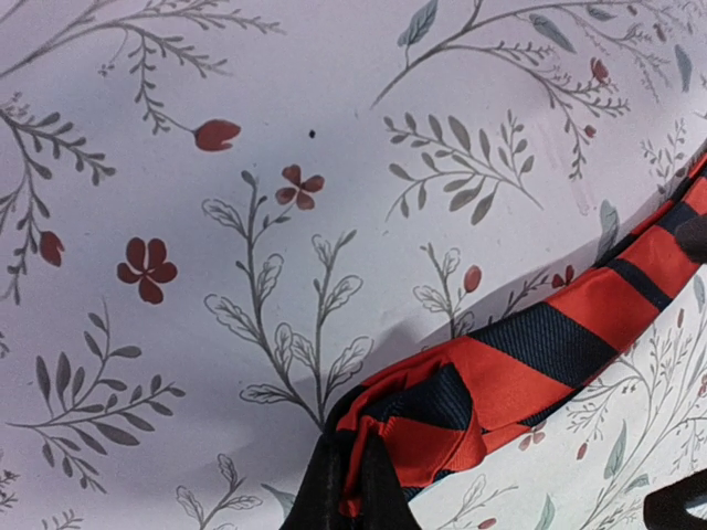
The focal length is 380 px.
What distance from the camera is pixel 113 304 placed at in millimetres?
87

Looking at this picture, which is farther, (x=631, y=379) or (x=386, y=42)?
(x=631, y=379)

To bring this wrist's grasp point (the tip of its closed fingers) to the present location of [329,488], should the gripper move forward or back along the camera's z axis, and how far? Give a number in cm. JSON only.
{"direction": "back", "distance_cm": 2.7}

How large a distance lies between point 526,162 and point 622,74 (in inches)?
3.06

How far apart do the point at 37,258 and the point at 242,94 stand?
0.245 ft

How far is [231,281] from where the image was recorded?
9.3 cm

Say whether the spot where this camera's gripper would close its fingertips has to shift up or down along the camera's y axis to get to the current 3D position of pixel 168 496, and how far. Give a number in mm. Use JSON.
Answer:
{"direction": "down", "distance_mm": 21}

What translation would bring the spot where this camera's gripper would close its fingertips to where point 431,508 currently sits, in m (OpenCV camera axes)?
(0.028, 0.034, 0.016)

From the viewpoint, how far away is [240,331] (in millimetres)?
94

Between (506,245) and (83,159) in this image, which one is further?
(506,245)

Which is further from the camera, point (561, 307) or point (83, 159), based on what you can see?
point (561, 307)

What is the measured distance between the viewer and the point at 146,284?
8.9 centimetres

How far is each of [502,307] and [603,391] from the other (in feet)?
0.23

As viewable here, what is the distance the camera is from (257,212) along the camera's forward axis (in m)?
0.09

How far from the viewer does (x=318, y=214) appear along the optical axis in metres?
0.10

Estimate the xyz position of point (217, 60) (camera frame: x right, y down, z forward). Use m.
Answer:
(-0.036, -0.055, 0.089)

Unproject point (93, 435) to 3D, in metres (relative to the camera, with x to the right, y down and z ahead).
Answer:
(-0.077, 0.053, 0.086)

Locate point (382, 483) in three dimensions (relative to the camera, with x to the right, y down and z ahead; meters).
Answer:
(0.007, 0.046, 0.068)

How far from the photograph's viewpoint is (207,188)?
3.57 inches

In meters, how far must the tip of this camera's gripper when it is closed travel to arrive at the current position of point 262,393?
0.03

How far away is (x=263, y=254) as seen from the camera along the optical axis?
94mm

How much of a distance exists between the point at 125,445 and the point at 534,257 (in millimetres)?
139

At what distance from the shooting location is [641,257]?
110mm

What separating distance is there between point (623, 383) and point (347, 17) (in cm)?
17.3

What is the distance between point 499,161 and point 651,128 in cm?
9.3
